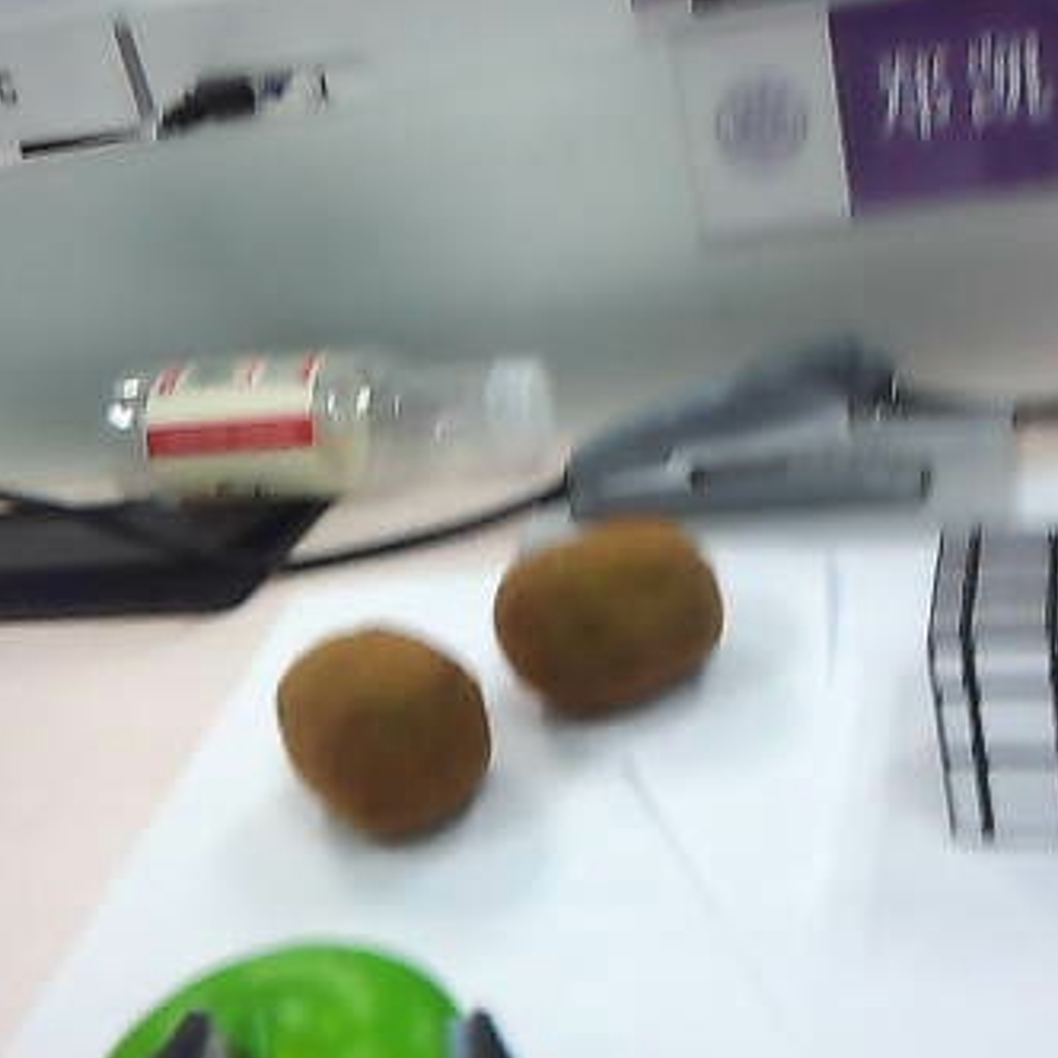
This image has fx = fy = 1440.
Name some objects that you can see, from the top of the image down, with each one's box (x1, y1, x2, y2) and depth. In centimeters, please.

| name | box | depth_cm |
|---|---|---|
| clear plastic bottle | [108, 351, 554, 497] | 63.0 |
| brown kiwi | [494, 516, 723, 717] | 43.2 |
| brown kiwi | [277, 628, 491, 841] | 40.1 |

